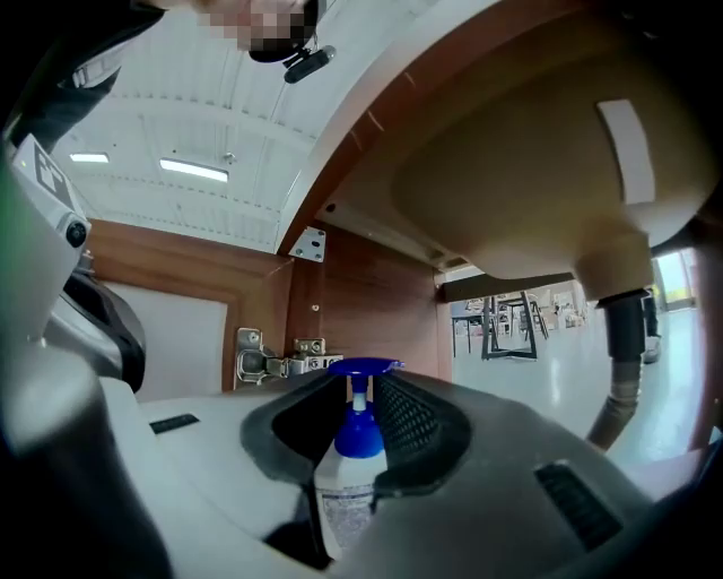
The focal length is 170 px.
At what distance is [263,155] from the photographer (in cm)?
187.4

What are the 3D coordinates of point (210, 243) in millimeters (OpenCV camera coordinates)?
(-145, -41, 127)

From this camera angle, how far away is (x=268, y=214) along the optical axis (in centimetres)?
310.3

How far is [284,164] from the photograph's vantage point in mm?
2091

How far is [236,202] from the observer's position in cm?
268.3

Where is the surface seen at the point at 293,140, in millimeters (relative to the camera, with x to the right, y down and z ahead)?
(-845, -1762, 1590)

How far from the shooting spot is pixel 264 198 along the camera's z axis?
9.070 feet

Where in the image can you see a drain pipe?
(623, 338)

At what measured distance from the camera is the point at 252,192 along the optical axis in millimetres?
2571

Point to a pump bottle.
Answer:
(342, 489)

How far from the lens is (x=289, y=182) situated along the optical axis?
2471mm

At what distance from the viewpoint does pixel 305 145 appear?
1.672 metres
